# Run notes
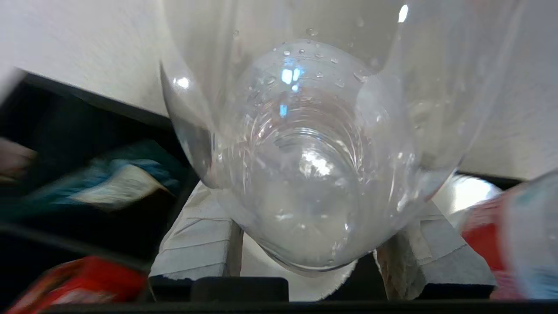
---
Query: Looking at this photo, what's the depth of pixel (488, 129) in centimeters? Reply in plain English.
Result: Roughly 21.9 cm.
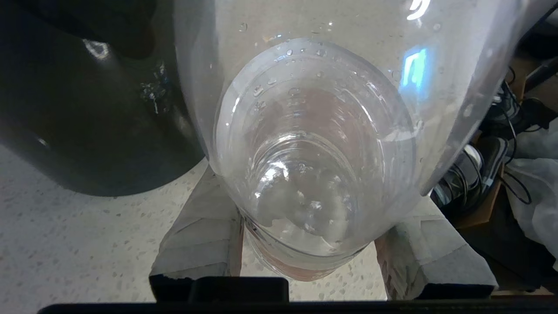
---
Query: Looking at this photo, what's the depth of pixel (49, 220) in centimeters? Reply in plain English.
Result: Close to 14.0 cm.
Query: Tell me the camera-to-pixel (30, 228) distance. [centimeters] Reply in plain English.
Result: About 13.7 cm from the camera.
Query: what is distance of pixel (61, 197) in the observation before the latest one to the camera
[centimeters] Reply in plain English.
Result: Looks like 14.3 cm.
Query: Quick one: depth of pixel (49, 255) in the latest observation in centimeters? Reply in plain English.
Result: It's 13.4 cm away.
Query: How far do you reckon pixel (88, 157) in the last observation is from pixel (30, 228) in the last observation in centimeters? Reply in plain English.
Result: My estimate is 5.9 cm.
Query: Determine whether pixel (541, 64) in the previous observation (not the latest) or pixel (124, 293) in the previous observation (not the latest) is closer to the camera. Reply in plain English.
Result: Looks like pixel (124, 293) in the previous observation (not the latest).
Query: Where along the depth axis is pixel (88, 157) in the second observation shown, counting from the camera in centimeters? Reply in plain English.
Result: Looks like 11.8 cm.
